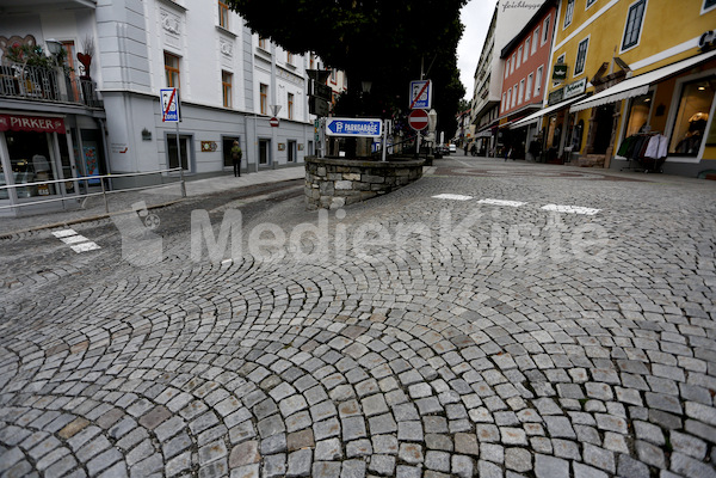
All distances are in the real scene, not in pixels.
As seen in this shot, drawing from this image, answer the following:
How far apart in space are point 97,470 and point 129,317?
208 centimetres

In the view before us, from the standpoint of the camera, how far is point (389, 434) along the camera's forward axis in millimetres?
1994

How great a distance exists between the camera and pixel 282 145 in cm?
2427

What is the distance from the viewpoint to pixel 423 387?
2312 mm

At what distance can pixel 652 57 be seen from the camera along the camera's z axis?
44.0ft

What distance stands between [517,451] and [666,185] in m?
9.88

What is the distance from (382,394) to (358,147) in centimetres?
917

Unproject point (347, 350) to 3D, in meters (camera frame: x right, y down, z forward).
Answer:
(-0.08, 0.86, 2.75)

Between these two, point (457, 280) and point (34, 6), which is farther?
point (34, 6)

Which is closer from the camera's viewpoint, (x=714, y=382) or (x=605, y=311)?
(x=714, y=382)

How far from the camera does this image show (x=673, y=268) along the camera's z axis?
12.0 ft

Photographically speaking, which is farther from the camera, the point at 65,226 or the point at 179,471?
the point at 65,226

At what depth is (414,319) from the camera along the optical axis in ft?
10.3

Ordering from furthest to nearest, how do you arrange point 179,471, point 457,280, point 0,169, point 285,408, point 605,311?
point 0,169
point 457,280
point 605,311
point 285,408
point 179,471

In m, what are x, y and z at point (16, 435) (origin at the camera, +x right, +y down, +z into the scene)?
(-2.10, 1.21, 2.20)

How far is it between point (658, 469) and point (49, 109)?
14.7 meters

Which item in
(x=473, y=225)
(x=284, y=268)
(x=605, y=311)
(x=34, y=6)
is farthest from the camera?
(x=34, y=6)

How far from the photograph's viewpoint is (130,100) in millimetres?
13211

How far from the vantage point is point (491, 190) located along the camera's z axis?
825cm

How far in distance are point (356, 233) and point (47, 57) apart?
12.3 metres

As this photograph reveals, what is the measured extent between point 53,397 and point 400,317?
2.66 meters

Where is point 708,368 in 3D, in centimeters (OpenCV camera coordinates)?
(217, 80, 222)

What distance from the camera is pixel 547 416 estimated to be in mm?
2018
